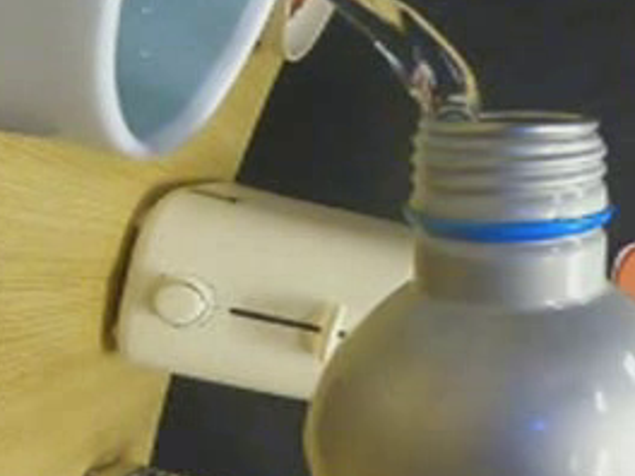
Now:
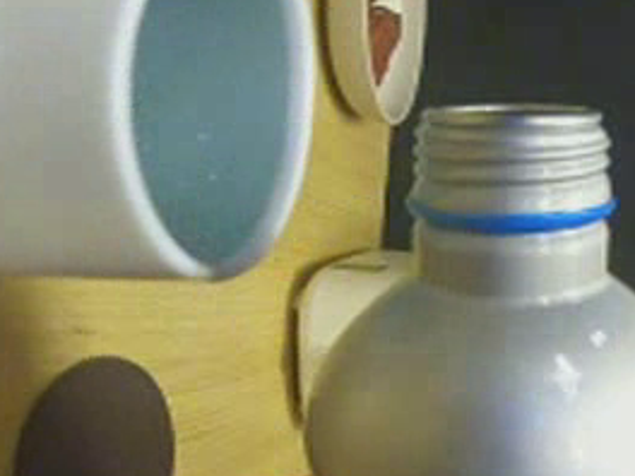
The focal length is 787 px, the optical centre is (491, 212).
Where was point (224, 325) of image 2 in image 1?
[66, 226]
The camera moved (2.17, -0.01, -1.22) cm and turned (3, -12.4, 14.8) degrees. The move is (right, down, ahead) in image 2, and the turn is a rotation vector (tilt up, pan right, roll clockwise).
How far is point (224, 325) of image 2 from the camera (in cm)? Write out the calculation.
Match in image 1: (66, 226)
Lens distortion: too large to triangulate
Depth ≈ 39.1 cm
